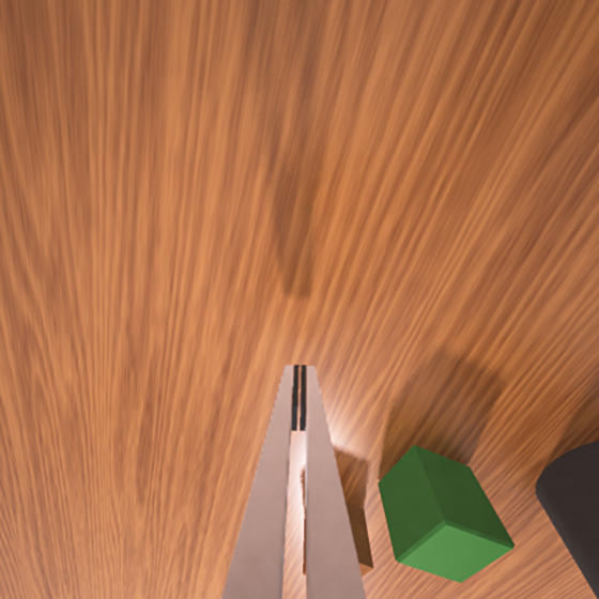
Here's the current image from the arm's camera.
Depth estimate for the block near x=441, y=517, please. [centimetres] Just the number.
10.5
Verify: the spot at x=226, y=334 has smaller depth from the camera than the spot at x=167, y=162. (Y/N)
N.
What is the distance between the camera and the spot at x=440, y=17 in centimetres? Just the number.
7.2
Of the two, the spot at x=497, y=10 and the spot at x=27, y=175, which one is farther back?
spot at x=27, y=175
